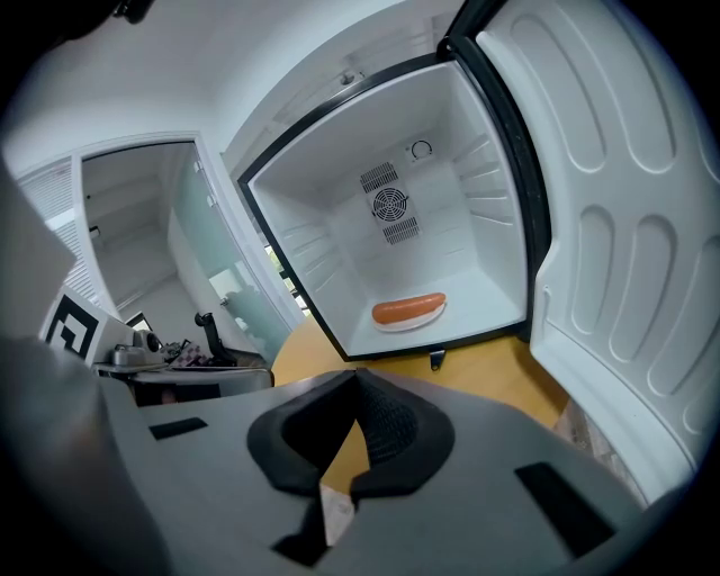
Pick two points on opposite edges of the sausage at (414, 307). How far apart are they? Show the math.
Physical span ≈ 16.1 cm
Endpoints: (372, 315), (443, 302)
Apparent span = √((443 − 372)² + (315 − 302)²) = 72 px
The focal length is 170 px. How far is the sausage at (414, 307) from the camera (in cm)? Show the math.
Depth = focal length × physical span / apparent span = 170 × 16.1 / 72 = 38.0 cm
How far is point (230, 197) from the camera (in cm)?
101.0
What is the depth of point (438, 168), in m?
0.326
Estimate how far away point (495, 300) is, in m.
0.288
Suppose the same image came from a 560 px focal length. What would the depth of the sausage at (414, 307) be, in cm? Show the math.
Depth = focal length × physical span / apparent span = 560 × 16.1 / 72 = 125.2 cm
